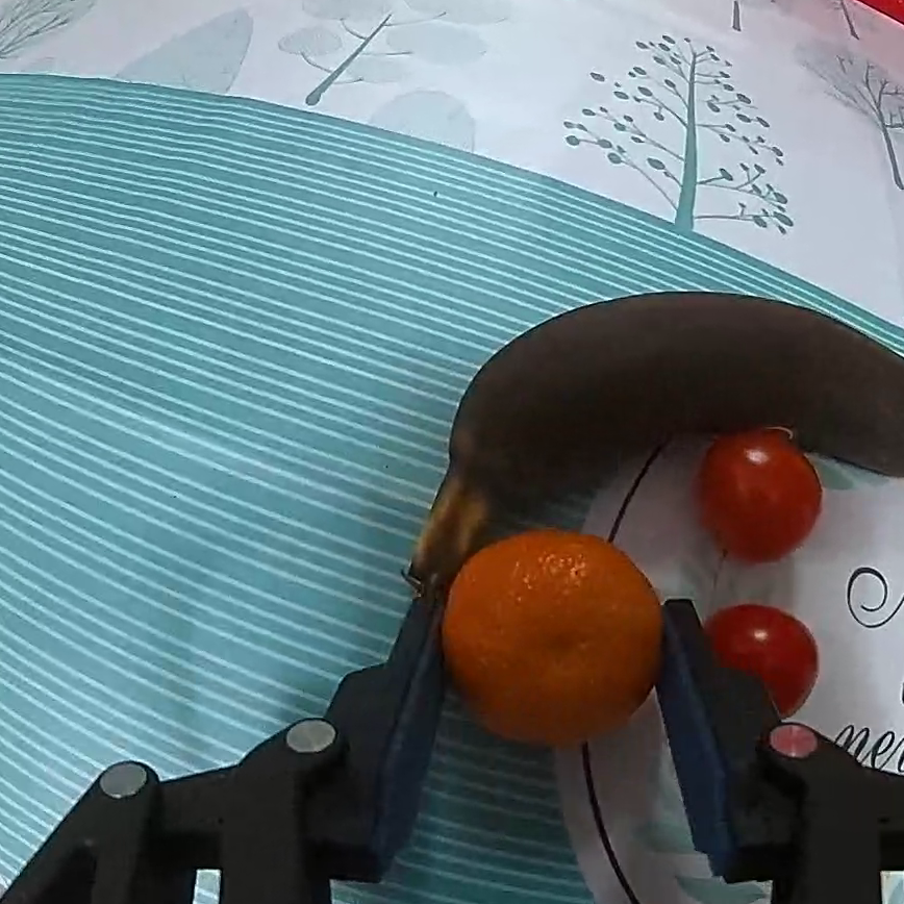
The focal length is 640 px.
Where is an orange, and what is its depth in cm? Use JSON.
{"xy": [548, 623], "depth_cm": 9.8}
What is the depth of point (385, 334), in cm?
14.9
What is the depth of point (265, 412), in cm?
13.6
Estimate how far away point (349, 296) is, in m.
0.151
